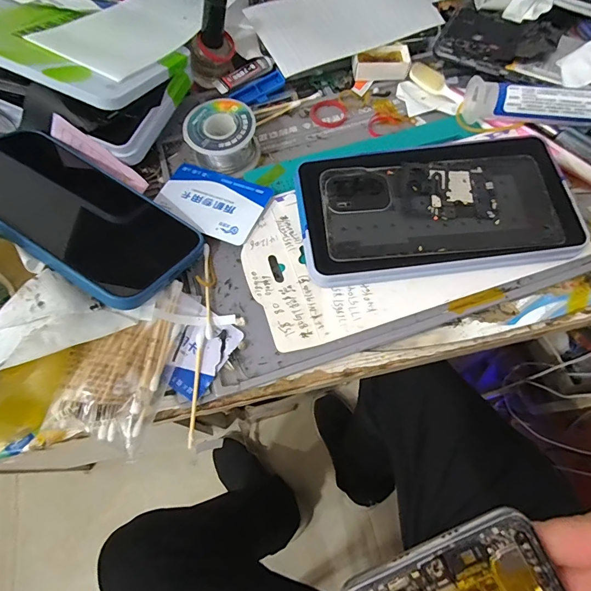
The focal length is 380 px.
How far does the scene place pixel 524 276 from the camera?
25.7 cm

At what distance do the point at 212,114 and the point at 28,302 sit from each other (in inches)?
7.19

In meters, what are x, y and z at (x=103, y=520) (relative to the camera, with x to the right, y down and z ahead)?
(-0.450, 0.527, 0.881)

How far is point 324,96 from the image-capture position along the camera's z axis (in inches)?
13.16

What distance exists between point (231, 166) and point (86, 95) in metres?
0.106

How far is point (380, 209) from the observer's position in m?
0.267

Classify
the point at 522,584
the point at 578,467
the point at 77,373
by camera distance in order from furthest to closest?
the point at 578,467 > the point at 77,373 > the point at 522,584

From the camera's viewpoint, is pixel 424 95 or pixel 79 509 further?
pixel 79 509

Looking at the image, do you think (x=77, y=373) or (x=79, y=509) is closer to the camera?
(x=77, y=373)

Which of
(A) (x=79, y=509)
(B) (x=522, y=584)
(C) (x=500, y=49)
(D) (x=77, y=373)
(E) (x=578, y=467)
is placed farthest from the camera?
(A) (x=79, y=509)

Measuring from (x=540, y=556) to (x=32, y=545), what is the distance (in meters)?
1.081

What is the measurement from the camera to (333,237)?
0.849 feet

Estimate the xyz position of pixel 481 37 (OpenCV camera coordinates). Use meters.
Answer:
(0.161, -0.224, 0.325)

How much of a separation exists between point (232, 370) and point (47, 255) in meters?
0.130

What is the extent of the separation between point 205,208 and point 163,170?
2.32 inches

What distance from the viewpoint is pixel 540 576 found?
13.4cm

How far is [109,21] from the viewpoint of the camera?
0.990ft

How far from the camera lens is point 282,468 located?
89.6 cm

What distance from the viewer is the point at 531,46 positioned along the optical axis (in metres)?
0.316

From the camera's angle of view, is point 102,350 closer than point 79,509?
Yes

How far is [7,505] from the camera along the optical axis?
878 millimetres

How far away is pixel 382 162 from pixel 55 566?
3.495 ft

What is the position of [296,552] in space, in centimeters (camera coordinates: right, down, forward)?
(0.2, 55.9, 81.4)
